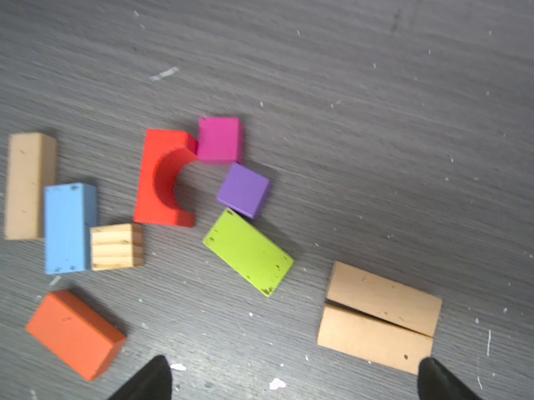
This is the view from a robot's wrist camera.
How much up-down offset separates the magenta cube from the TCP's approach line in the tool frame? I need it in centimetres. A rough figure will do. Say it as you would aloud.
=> Up by five centimetres.
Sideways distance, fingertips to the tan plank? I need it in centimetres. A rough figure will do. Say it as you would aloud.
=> Left by twenty centimetres.
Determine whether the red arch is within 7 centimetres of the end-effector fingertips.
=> No.
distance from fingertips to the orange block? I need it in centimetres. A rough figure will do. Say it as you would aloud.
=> Eighteen centimetres.
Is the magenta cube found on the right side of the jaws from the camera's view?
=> No.
